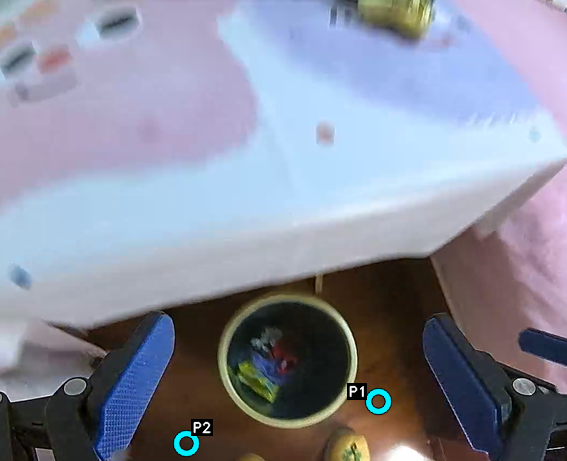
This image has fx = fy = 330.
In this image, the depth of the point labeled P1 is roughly 730 millimeters.
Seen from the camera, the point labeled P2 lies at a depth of 625 millimeters.
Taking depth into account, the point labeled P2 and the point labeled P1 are 466 millimeters apart.
